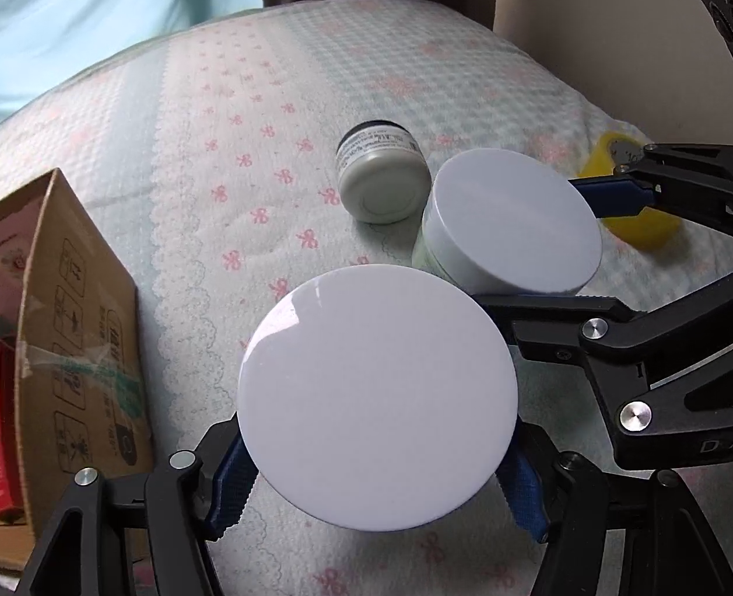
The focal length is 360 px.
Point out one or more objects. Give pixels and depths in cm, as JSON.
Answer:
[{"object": "white-lidded jar", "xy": [378, 398], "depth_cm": 7.9}]

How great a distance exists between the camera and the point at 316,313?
89mm

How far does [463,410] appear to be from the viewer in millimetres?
77

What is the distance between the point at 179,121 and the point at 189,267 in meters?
0.179

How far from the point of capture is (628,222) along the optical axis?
206 mm

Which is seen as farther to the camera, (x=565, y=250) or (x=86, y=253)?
(x=86, y=253)

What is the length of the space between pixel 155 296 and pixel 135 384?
0.059m

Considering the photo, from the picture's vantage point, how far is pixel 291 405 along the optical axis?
7.8cm

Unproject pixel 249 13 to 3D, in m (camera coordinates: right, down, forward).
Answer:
(-0.206, -0.488, 0.450)

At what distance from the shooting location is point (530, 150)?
0.260 metres

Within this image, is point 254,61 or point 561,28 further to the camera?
point 561,28

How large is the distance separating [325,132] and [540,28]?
611 millimetres

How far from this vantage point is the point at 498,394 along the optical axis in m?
0.078

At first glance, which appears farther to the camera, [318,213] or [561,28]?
[561,28]

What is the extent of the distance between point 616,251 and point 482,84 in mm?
226

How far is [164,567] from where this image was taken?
0.043m

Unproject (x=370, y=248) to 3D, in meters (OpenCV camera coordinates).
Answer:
(0.002, -0.029, 0.212)

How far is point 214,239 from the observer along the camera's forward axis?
21.4 centimetres
